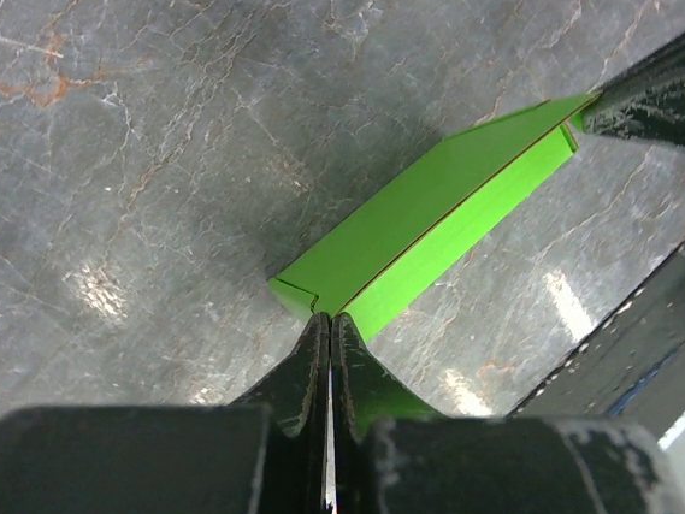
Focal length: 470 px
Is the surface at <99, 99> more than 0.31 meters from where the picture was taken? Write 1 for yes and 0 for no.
0
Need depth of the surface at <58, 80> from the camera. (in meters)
0.197 meters.
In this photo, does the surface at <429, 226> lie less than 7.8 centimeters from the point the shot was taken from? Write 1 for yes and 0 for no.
0
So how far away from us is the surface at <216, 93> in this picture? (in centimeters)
21.9 centimeters.
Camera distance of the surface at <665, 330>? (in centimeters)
34.2 centimeters.
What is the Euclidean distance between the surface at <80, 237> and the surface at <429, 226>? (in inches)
6.0 inches.
